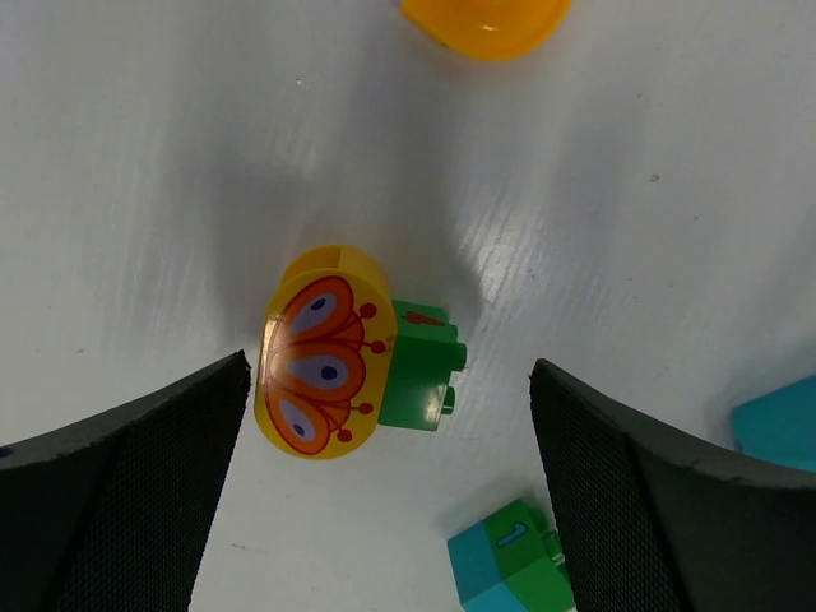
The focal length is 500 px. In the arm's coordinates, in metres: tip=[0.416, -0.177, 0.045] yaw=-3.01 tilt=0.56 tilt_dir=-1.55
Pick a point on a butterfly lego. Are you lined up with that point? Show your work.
Butterfly lego: pixel (319, 351)
Where the gripper would land: (386, 366)
Gap right in the picture ≈ -0.019 m
Gap up in the picture ≈ 0.006 m
Picture right, in the arm's axes = (cos(yaw), sin(yaw)) = (cos(-3.01), sin(-3.01)) = (-0.991, -0.131)
Picture up, in the arm's axes = (-sin(yaw), cos(yaw)) = (0.131, -0.991)
Move = gap right × picture right + gap up × picture up = -0.019 × (-0.991, -0.131) + 0.006 × (0.131, -0.991) = (0.020, -0.003) m
New position = tip + move = (0.416, -0.177) + (0.020, -0.003) = (0.436, -0.180) m
Length of the move = √(0.020² + (-0.003)²) = 0.02022 m
Lined up (within 0.02 m)? 0.02022 ≥ 0.02, so no
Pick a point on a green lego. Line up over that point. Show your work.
Green lego: pixel (421, 367)
Where the gripper would land: (386, 366)
Gap right in the picture ≈ 0.011 m
Gap up in the picture ≈ -0.001 m
Picture right, in the arm's axes = (cos(yaw), sin(yaw)) = (cos(-3.01), sin(-3.01)) = (-0.991, -0.131)
Picture up, in the arm's axes = (-sin(yaw), cos(yaw)) = (0.131, -0.991)
Move = gap right × picture right + gap up × picture up = 0.011 × (-0.991, -0.131) + (-0.001) × (0.131, -0.991) = (-0.011, 0.000) m
New position = tip + move = (0.416, -0.177) + (-0.011, 0.000) = (0.405, -0.177) m
Length of the move = √((-0.011)² + 0.000²) = 0.011 m
Lined up before moving (within 0.02 m)? 0.011 < 0.02, so yes
